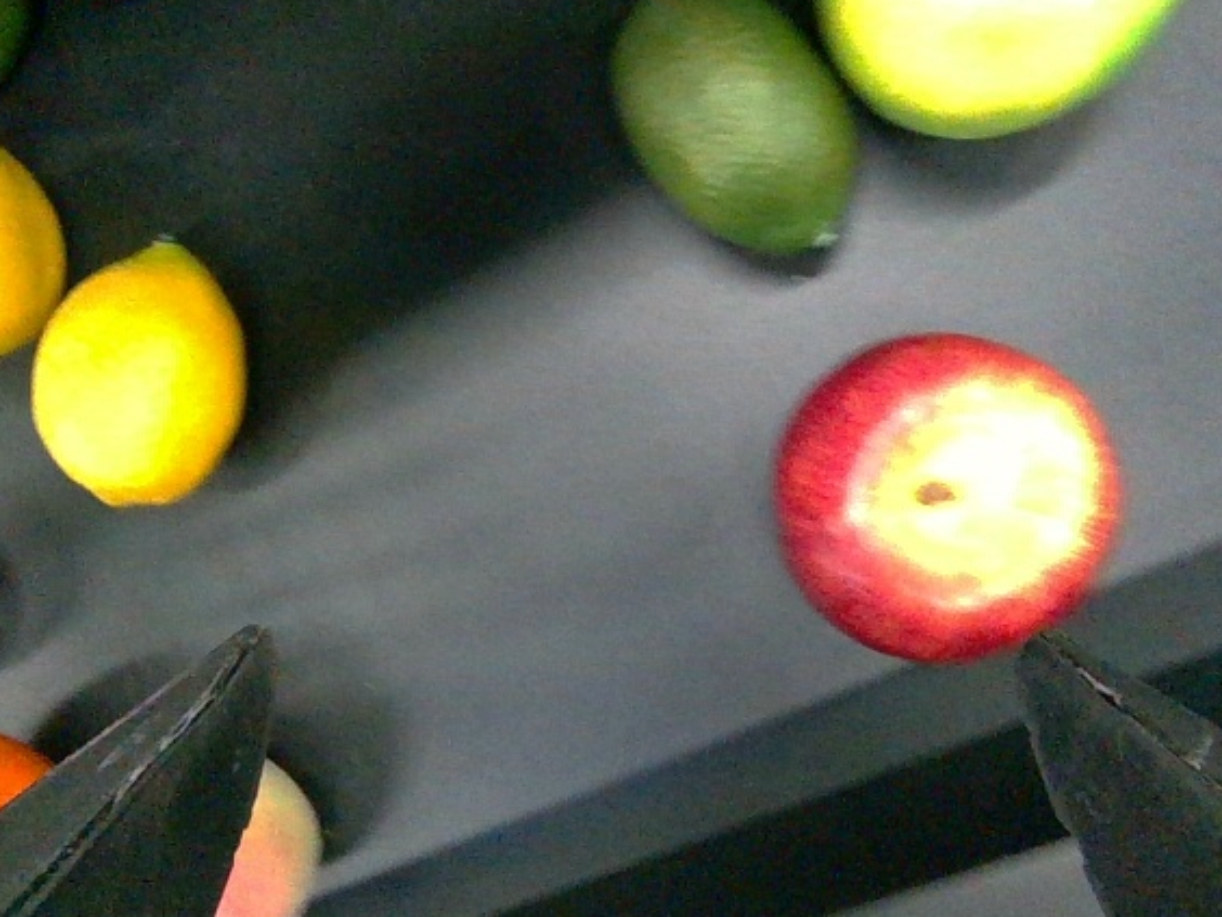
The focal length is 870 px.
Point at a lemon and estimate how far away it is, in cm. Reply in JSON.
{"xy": [139, 373], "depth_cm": 27.3}
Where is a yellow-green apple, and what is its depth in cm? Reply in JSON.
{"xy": [1006, 3], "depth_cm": 18.5}
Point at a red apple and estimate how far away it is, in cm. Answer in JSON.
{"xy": [945, 495], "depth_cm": 19.0}
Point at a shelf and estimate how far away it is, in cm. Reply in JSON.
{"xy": [527, 478], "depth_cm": 29.1}
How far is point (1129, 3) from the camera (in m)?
0.184
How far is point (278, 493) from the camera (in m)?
0.322
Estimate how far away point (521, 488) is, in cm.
29.2
